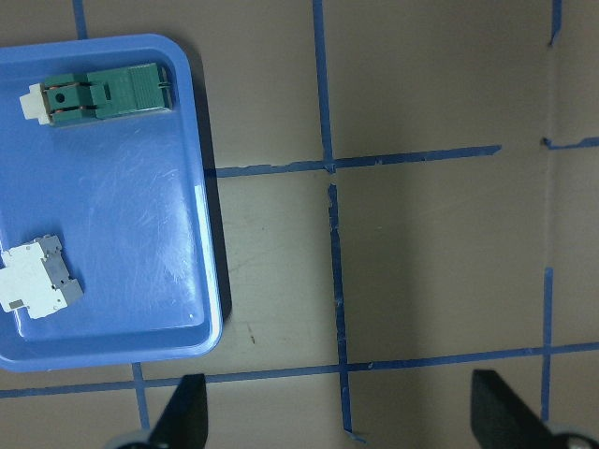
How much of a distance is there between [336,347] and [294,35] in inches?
13.53

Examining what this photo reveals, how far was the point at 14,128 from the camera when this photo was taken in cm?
44.9

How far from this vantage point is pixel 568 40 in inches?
17.53

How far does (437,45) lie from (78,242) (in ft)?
1.423

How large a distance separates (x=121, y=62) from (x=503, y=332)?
1.661ft

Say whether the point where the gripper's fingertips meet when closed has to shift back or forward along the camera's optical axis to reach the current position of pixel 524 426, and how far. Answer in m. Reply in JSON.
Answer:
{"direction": "back", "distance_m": 0.049}

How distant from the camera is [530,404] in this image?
521mm

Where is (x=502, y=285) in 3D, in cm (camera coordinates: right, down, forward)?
(22.7, 6.8, 49.3)

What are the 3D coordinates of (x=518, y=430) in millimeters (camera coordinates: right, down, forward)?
(57, 54, 113)

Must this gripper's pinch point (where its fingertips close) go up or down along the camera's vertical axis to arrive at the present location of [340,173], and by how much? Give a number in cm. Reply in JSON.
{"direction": "up", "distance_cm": 11.4}

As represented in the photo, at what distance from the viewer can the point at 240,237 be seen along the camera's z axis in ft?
1.564

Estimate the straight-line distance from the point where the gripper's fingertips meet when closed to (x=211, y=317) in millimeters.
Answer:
327

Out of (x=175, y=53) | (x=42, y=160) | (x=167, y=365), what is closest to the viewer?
(x=175, y=53)

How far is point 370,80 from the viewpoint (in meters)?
0.449

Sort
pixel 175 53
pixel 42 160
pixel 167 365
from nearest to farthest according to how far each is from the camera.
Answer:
pixel 175 53
pixel 42 160
pixel 167 365

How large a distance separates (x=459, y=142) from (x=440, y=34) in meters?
0.112

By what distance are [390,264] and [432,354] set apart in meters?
0.122

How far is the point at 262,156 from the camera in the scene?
1.513ft

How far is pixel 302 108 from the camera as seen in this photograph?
453 mm

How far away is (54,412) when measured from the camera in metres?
0.512

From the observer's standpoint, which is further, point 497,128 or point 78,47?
point 497,128

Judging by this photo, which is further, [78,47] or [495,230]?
[495,230]

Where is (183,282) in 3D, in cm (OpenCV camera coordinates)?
(-13.1, 6.2, 48.2)

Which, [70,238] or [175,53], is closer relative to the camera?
[175,53]

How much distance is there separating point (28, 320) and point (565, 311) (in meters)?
0.613

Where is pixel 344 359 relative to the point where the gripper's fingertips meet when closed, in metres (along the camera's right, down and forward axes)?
(0.037, 0.098, 0.346)

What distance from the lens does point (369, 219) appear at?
1.562 ft
